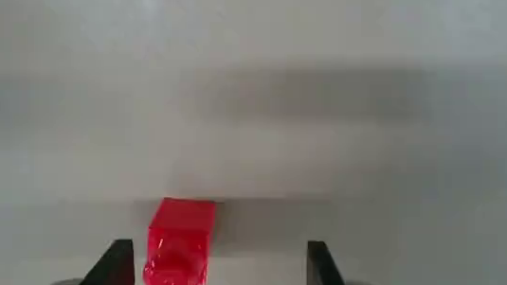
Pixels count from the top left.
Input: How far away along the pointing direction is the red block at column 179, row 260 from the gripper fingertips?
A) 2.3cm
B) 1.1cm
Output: B
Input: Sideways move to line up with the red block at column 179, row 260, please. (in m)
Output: 0.020m left
